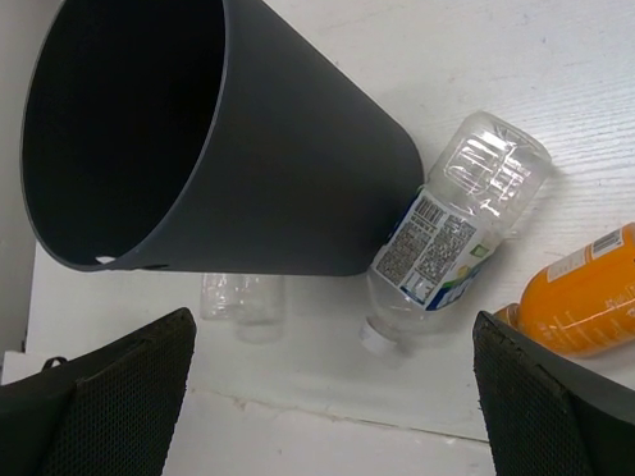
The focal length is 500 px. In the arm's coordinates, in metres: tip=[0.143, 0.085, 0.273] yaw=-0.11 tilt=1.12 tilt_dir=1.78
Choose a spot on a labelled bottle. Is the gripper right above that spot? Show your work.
Labelled bottle: at (490, 168)
Spot straight below the gripper: (542, 329)
Error right in the picture ≈ -0.015 m
Error up in the picture ≈ 0.109 m
Picture right, in the arm's axes = (cos(yaw), sin(yaw)) = (cos(-0.11), sin(-0.11)) = (0.994, -0.110)
Picture up, in the arm's axes = (-sin(yaw), cos(yaw)) = (0.110, 0.994)
Move = error right × picture right + error up × picture up = -0.015 × (0.994, -0.110) + 0.109 × (0.110, 0.994) = (-0.003, 0.110) m
Target = tip + move = (0.143, 0.085) + (-0.003, 0.110) = (0.140, 0.195) m
Distance to move = √((-0.003)² + 0.110²) = 0.110 m
Lined up (within 0.02 m)? 0.110 ≥ 0.02, so no
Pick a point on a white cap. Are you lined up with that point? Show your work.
White cap: at (374, 341)
Spot straight below the gripper: (542, 329)
Error right in the picture ≈ -0.117 m
Error up in the picture ≈ -0.009 m
Picture right, in the arm's axes = (cos(yaw), sin(yaw)) = (cos(-0.11), sin(-0.11)) = (0.994, -0.110)
Picture up, in the arm's axes = (-sin(yaw), cos(yaw)) = (0.110, 0.994)
Move = error right × picture right + error up × picture up = -0.117 × (0.994, -0.110) + (-0.009) × (0.110, 0.994) = (-0.117, 0.004) m
Target = tip + move = (0.143, 0.085) + (-0.117, 0.004) = (0.026, 0.089) m
Distance to move = √((-0.117)² + 0.004²) = 0.117 m
Lined up (within 0.02 m)? 0.117 ≥ 0.02, so no
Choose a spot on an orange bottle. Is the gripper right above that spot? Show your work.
Orange bottle: at (613, 292)
Spot straight below the gripper: (542, 329)
Error right in the picture ≈ 0.056 m
Error up in the picture ≈ 0.020 m
Picture right, in the arm's axes = (cos(yaw), sin(yaw)) = (cos(-0.11), sin(-0.11)) = (0.994, -0.110)
Picture up, in the arm's axes = (-sin(yaw), cos(yaw)) = (0.110, 0.994)
Move = error right × picture right + error up × picture up = 0.056 × (0.994, -0.110) + 0.020 × (0.110, 0.994) = (0.058, 0.014) m
Target = tip + move = (0.143, 0.085) + (0.058, 0.014) = (0.201, 0.099) m
Distance to move = √(0.058² + 0.014²) = 0.060 m
Lined up (within 0.02 m)? 0.060 ≥ 0.02, so no
